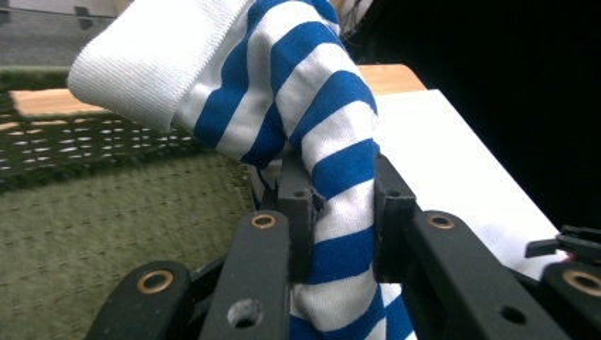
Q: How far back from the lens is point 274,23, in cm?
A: It's 9.2cm away.
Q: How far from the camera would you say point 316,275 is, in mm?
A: About 84mm from the camera.
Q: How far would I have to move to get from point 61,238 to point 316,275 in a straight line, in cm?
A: I get 26.3cm.
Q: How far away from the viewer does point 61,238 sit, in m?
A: Roughly 0.251m.
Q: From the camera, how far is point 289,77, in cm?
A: I'd say 8.9cm.
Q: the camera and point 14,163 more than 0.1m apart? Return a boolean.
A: True
